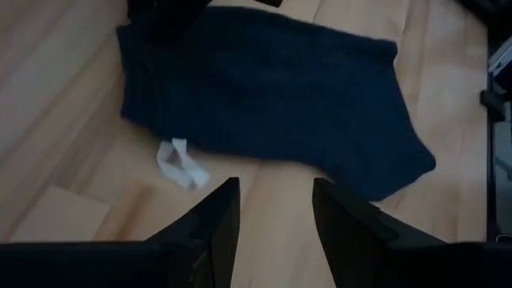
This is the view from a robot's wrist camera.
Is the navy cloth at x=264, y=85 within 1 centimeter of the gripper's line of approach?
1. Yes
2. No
2. No
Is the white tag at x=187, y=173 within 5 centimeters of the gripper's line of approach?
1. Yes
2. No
2. No
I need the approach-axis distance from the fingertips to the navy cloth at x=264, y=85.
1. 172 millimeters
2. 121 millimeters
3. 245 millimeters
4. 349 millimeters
1. 172 millimeters
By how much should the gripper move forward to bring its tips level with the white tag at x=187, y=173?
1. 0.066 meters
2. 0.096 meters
2. 0.096 meters
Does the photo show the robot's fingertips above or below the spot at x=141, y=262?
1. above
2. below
1. above
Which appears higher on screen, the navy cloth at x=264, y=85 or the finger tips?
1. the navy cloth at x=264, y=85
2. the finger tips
1. the navy cloth at x=264, y=85
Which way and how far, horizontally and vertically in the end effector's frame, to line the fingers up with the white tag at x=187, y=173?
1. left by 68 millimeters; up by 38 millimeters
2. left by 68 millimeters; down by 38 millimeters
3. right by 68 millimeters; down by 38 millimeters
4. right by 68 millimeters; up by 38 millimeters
2. left by 68 millimeters; down by 38 millimeters
